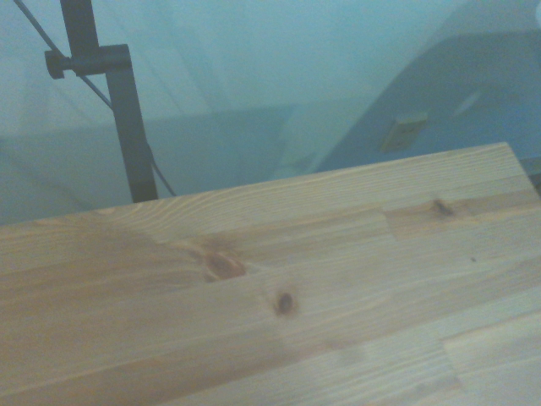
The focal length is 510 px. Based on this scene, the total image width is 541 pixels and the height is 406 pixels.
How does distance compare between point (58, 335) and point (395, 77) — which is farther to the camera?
point (395, 77)

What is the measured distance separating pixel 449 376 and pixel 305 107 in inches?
22.99

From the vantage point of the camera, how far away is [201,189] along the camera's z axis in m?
1.071

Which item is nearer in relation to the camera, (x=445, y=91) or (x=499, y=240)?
(x=499, y=240)

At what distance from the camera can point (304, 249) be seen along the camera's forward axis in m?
0.470

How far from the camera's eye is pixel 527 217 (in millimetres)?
536

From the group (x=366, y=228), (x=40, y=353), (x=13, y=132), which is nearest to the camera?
(x=40, y=353)

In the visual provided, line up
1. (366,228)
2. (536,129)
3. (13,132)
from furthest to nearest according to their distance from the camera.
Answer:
(536,129) > (13,132) > (366,228)

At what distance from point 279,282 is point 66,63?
279 millimetres

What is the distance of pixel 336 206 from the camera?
0.498 m

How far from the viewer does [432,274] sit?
48.3cm

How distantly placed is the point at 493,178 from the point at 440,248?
11.5 centimetres

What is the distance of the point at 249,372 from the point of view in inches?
16.12

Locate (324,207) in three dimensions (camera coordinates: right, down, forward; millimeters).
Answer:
(54, -1, 495)

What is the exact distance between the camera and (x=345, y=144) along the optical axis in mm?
1076

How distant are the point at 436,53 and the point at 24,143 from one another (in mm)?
696

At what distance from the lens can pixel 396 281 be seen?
0.473 meters

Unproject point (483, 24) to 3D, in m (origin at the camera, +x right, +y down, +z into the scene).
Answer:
(0.357, -0.305, 0.854)

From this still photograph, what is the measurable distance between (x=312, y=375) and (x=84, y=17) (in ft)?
1.190

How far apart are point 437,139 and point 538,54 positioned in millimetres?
272

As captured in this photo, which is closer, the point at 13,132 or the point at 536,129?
the point at 13,132

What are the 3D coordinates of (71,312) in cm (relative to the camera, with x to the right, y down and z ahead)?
(-15.5, 8.2, 40.6)

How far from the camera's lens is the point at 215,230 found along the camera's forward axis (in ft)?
1.518
